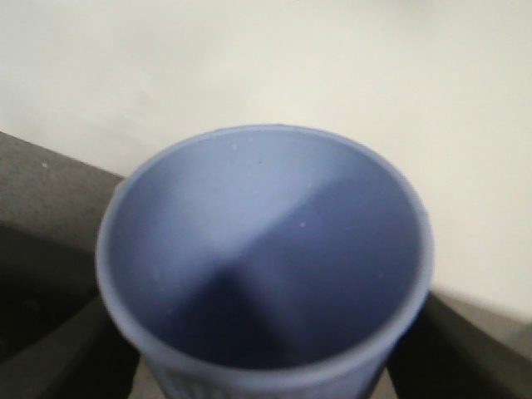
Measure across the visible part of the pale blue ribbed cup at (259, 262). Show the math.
Physical size ≈ 8.7 cm
Endpoints: (96, 262), (432, 262)
Apparent size = 432 − 96 = 336 px
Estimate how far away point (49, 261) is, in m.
0.32
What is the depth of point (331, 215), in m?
0.15
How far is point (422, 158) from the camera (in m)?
0.40
